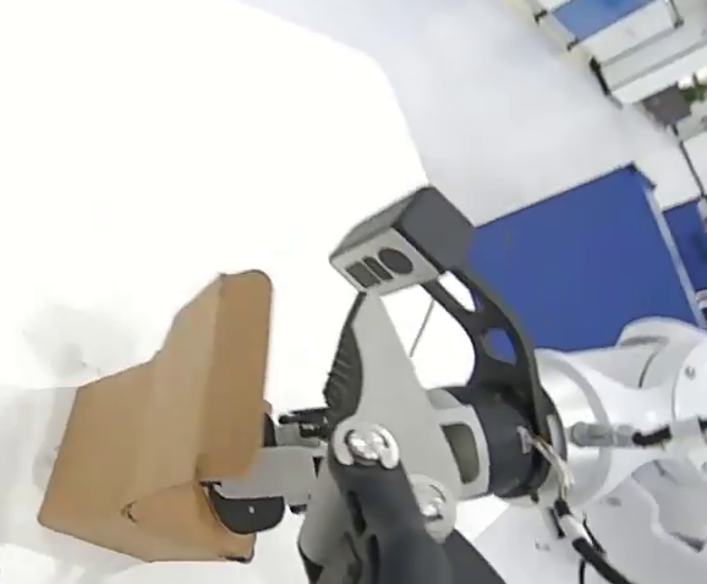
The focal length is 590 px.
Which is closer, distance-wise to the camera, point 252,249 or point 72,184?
point 72,184

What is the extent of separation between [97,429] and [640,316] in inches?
58.80

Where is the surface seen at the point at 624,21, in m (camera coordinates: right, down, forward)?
(2.279, -2.328, 5.820)

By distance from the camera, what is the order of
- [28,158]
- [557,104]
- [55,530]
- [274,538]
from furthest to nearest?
[557,104] > [274,538] > [28,158] > [55,530]

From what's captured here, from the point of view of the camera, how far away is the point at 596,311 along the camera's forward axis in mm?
1606

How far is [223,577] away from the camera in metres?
0.357

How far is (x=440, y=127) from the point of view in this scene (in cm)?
329.2

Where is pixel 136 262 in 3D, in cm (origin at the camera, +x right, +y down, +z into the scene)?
(-14.5, -2.1, 38.3)

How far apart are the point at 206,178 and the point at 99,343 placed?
192mm

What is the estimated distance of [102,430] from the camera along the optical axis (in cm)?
26.9

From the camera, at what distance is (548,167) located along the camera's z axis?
174.11 inches

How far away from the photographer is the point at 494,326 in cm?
31.6

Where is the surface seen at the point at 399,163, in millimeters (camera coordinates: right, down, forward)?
(56, -164, 799)

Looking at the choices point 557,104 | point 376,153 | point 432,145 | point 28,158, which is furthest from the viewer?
point 557,104

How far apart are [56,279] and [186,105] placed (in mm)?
224

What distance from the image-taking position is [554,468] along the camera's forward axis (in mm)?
306

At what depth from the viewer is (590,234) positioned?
63.71 inches

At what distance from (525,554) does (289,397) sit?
87.27 inches

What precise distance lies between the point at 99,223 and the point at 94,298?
55 mm

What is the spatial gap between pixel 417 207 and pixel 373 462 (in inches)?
7.43

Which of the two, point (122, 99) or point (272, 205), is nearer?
point (122, 99)

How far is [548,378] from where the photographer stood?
33.6cm

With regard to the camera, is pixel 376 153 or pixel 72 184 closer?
pixel 72 184
